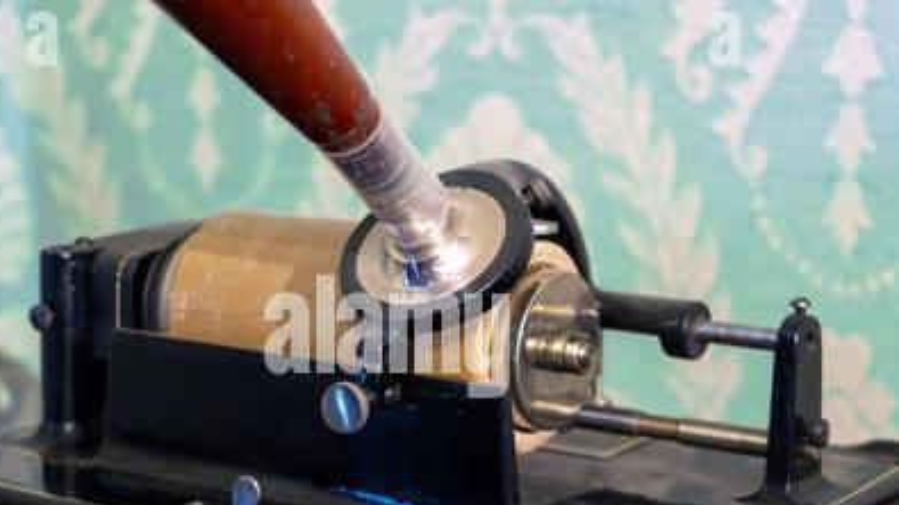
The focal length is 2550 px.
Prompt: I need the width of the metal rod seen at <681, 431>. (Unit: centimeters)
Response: The metal rod seen at <681, 431>: about 0.7 centimeters.

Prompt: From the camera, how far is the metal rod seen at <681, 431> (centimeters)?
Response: It's 78.4 centimeters away.

